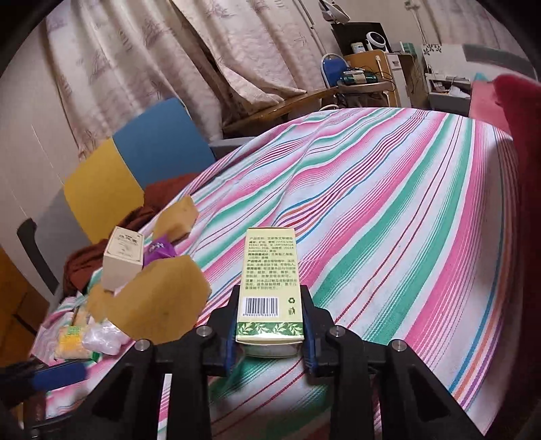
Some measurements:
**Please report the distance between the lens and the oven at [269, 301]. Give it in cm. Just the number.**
No oven in this image.

**Give the pixel coordinates of the bare striped bedsheet.**
[389, 220]

**Estimate, in the real 3D scene, the distance from point [198, 298] to point [417, 194]. Give it in cm. Just the number.**
20.4

**what depth is point [354, 244] at
Give it in cm. Just the number.**
14.2

